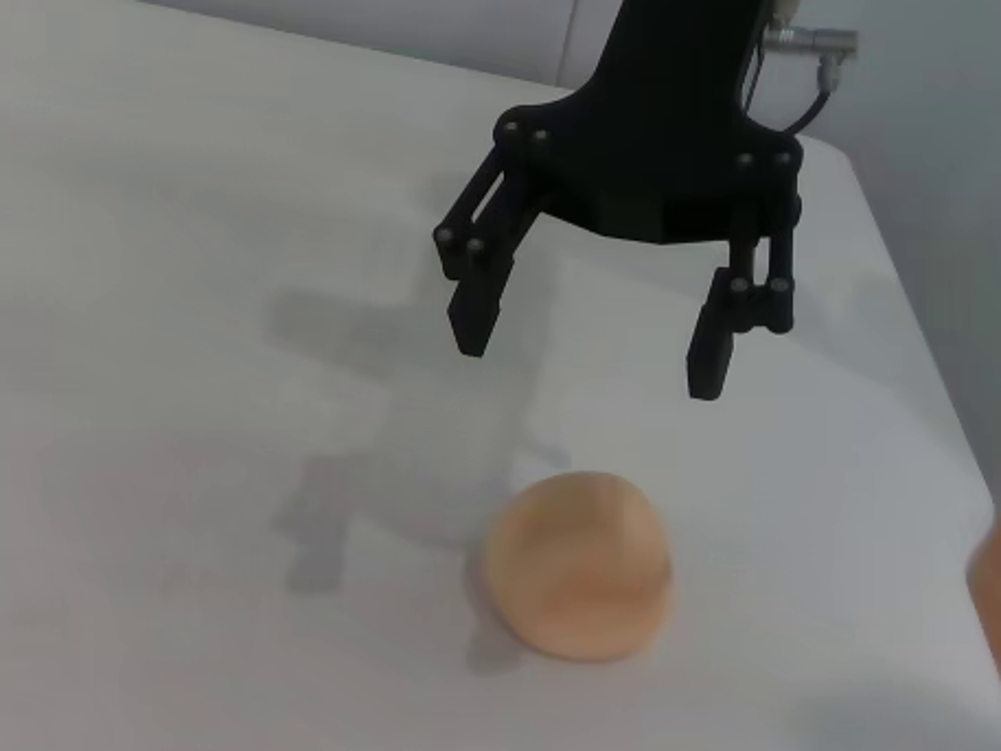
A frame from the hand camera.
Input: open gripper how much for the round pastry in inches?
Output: Approx. 2.5 inches
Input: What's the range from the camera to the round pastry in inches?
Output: Approx. 17.1 inches
